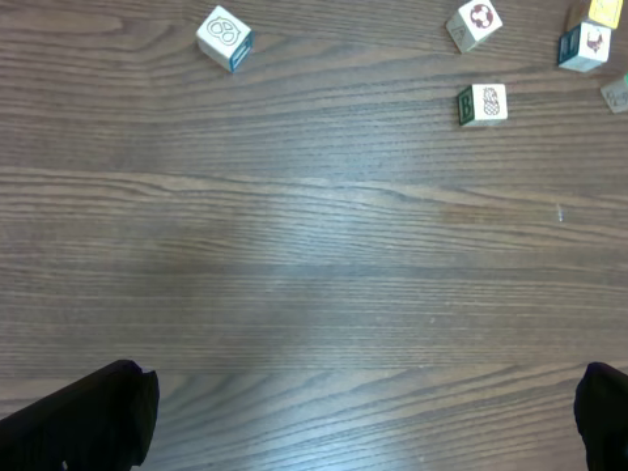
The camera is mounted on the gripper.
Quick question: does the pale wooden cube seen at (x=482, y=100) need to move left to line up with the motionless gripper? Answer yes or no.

yes

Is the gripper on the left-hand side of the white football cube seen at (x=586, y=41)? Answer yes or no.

yes

